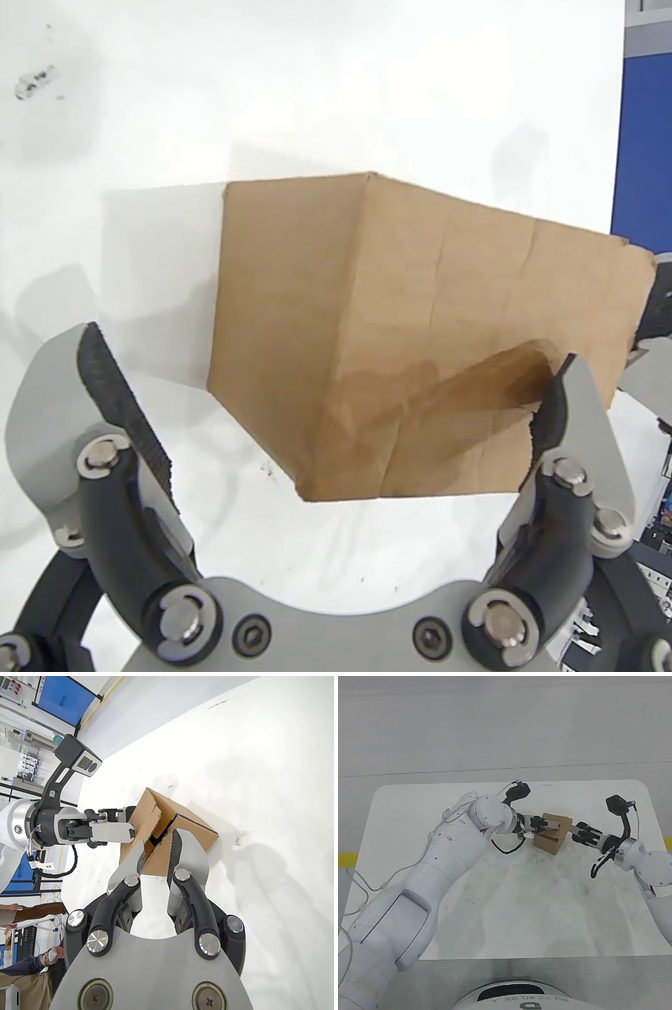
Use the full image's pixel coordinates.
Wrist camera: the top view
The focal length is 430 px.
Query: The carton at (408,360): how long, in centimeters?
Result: I'd put the carton at (408,360) at 14.4 cm.
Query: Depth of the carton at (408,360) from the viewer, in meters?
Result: I'd say 0.107 m.
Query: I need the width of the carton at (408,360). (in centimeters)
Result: 8.1 cm, roughly.
